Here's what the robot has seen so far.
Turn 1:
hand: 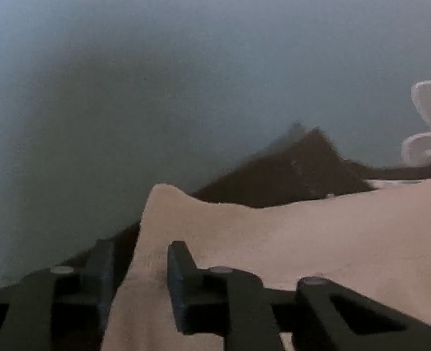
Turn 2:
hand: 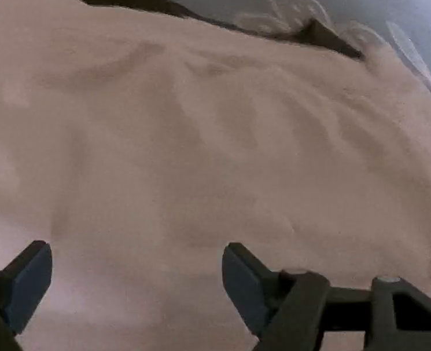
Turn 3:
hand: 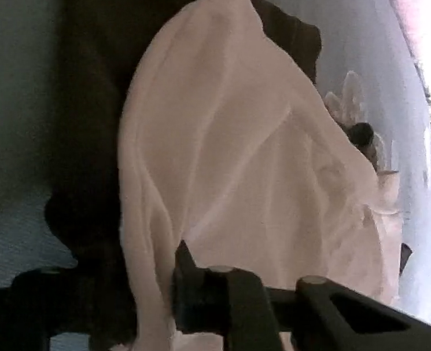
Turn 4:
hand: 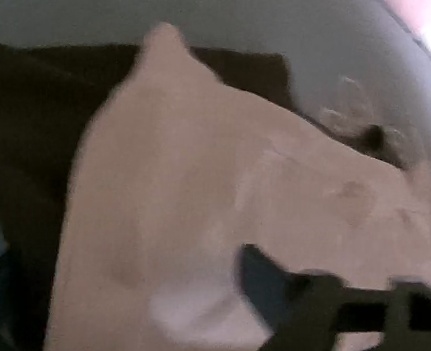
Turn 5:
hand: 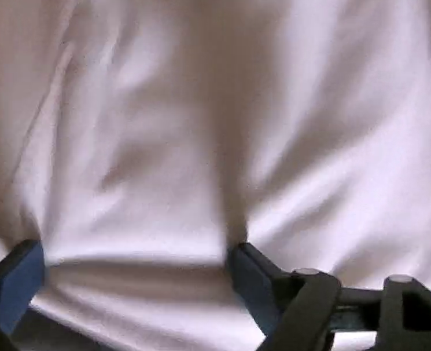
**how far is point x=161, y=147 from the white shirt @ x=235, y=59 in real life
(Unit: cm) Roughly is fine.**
4 centimeters

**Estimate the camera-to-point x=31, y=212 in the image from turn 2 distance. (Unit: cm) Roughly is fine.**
18 centimeters

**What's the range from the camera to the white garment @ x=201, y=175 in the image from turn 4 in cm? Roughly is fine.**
16 centimeters

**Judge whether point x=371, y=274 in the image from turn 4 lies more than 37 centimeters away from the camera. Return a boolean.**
false

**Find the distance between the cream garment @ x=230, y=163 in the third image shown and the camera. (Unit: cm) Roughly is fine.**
17 centimeters

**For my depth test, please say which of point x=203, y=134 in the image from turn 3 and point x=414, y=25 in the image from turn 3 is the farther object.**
point x=414, y=25 in the image from turn 3

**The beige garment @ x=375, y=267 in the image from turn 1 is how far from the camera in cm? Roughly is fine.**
18 centimeters

